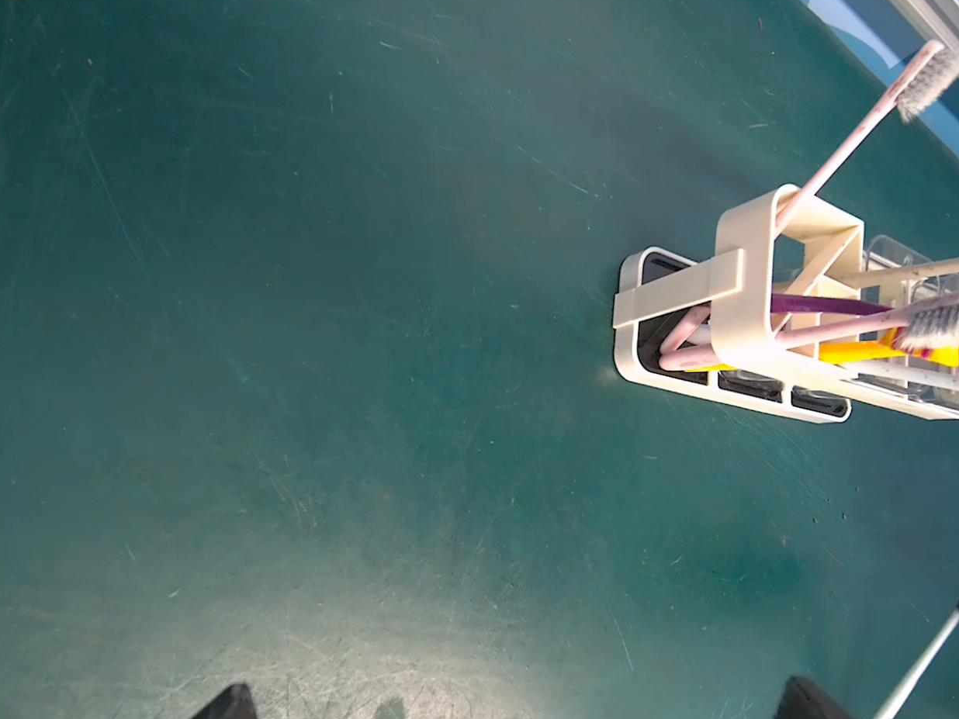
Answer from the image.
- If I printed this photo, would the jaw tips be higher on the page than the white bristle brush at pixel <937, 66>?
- No
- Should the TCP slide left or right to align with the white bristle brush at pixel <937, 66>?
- Right
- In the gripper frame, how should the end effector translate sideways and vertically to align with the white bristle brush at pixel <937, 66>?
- 6.1 inches to the right and 4.1 inches up
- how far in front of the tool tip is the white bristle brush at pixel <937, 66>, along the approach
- 6.3 inches
